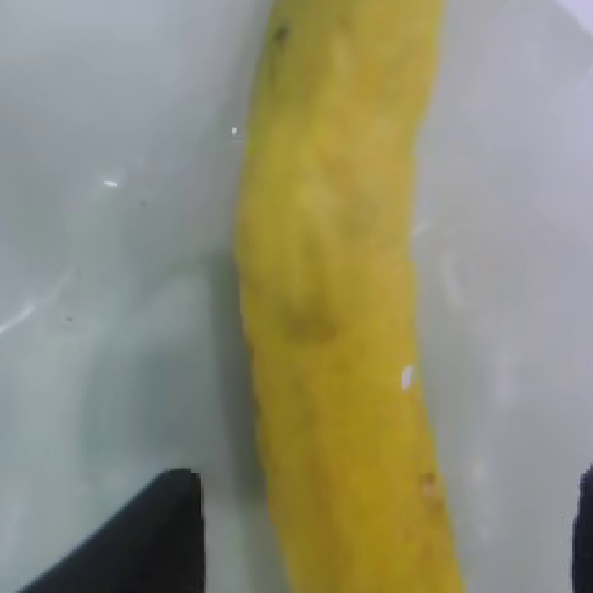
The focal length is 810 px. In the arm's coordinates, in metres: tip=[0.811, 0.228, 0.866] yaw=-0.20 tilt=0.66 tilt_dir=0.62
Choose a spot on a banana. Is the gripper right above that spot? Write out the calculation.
Banana: pixel (345, 81)
Where the gripper would land: (215, 474)
Offset right in the picture ≈ 0.014 m
Offset up in the picture ≈ 0.088 m
Picture right, in the arm's axes = (cos(yaw), sin(yaw)) = (cos(-0.20), sin(-0.20)) = (0.980, -0.199)
Picture up, in the arm's axes = (-sin(yaw), cos(yaw)) = (0.199, 0.980)
Move = offset right × picture right + offset up × picture up = 0.014 × (0.980, -0.199) + 0.088 × (0.199, 0.980) = (0.031, 0.083) m
Target = tip + move = (0.811, 0.228) + (0.031, 0.083) = (0.842, 0.311) m
Distance to move = √(0.031² + 0.083²) = 0.089 m
Lined up (within 0.02 m)? 0.089 ≥ 0.02, so no
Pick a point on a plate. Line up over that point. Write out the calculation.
Plate: pixel (48, 98)
Where the gripper would land: (215, 474)
Offset right in the picture ≈ -0.041 m
Offset up in the picture ≈ 0.087 m
Picture right, in the arm's axes = (cos(yaw), sin(yaw)) = (cos(-0.20), sin(-0.20)) = (0.980, -0.199)
Picture up, in the arm's axes = (-sin(yaw), cos(yaw)) = (0.199, 0.980)
Move = offset right × picture right + offset up × picture up = -0.041 × (0.980, -0.199) + 0.087 × (0.199, 0.980) = (-0.023, 0.093) m
Target = tip + move = (0.811, 0.228) + (-0.023, 0.093) = (0.788, 0.321) m
Distance to move = √((-0.023)² + 0.093²) = 0.096 m
Lined up before the move (within 0.02 m)? 0.096 ≥ 0.02, so no
